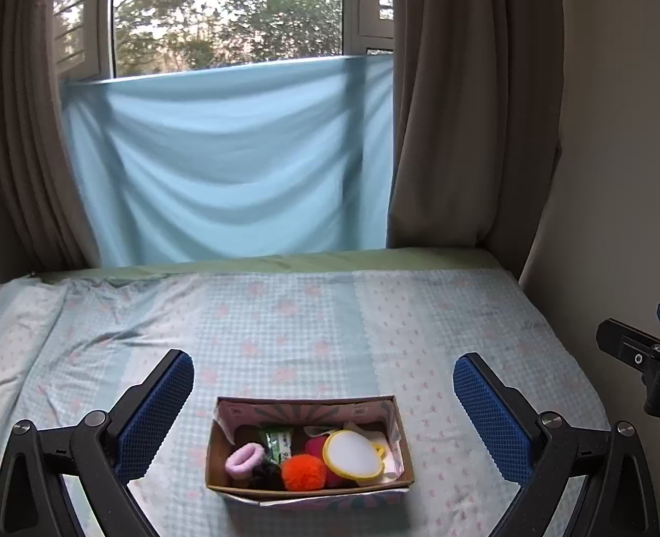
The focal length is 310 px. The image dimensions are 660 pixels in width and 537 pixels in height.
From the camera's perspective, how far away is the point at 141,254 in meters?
1.19

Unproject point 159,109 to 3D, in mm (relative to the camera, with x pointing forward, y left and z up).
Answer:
(858, 593, 554)

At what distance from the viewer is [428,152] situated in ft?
2.79

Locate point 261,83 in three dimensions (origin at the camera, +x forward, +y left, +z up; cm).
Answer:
(87.4, 22.5, 60.8)

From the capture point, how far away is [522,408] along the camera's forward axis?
7.6 cm

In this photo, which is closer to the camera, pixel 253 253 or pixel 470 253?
pixel 470 253

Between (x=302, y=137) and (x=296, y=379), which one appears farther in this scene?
(x=302, y=137)

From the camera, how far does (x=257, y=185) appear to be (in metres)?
1.08

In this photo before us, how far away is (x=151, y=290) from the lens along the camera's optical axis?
84.3 cm

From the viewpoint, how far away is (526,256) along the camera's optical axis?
1.02 m

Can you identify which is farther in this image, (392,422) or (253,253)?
(253,253)

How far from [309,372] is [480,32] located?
981mm

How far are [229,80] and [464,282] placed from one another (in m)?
0.99

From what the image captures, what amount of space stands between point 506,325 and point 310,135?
86.2 centimetres

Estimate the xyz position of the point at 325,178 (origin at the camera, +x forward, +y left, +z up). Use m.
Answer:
(1.100, 0.014, 0.328)

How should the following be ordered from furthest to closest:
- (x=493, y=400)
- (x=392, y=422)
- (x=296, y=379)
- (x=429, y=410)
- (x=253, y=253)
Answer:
(x=253, y=253)
(x=296, y=379)
(x=429, y=410)
(x=392, y=422)
(x=493, y=400)

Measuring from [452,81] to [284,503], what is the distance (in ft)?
3.39

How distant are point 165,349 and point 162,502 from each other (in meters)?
0.39

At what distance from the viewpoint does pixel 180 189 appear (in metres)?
1.04

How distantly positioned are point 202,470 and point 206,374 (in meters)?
0.23

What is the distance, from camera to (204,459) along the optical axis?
474 millimetres

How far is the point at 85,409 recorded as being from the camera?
0.51 m

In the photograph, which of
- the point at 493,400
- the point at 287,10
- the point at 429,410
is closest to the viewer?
the point at 493,400
